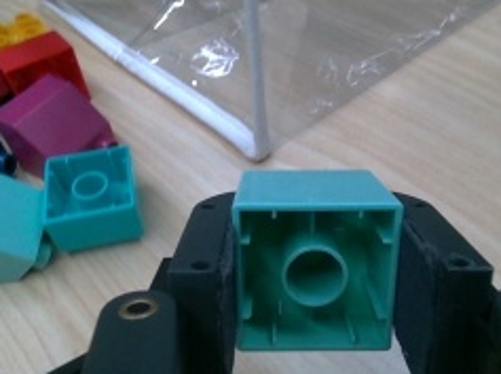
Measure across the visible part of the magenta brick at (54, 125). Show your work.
True size ≈ 3.5 cm
Opposite edges: (13, 150), (89, 104)
Apparent size = √((89 − 13)² + (150 − 104)²) = 89 px
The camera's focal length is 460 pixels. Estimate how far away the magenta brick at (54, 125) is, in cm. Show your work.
Depth = focal length × true size ÷ apparent size = 460 × 3.5 ÷ 89 = 18.1 cm
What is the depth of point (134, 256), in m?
0.174
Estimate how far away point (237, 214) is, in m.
0.087
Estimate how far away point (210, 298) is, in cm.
7.1
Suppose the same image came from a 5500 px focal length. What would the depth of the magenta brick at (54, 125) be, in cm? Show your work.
Depth = focal length × true size ÷ apparent size = 5500 × 3.5 ÷ 89 = 216.3 cm
